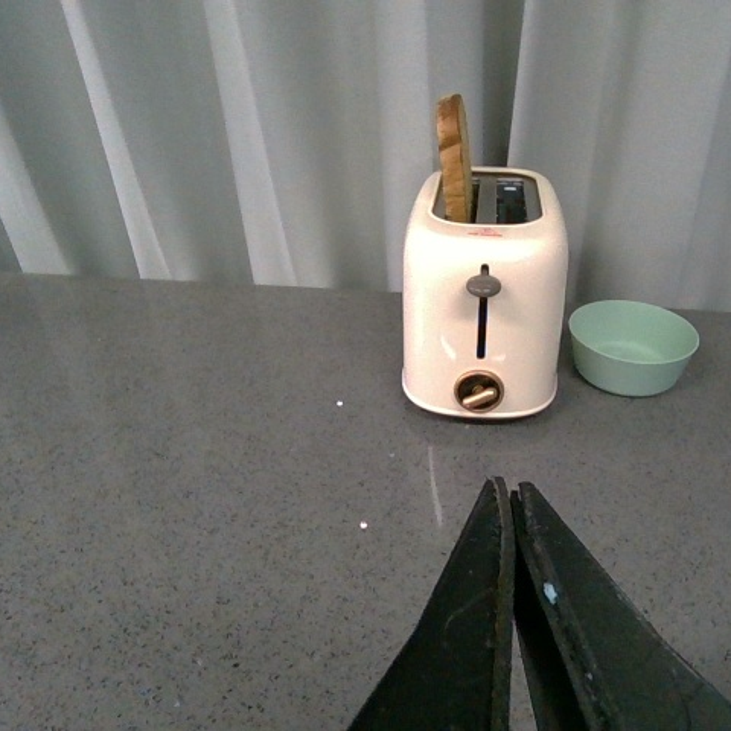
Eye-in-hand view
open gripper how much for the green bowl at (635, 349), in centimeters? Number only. 11.5
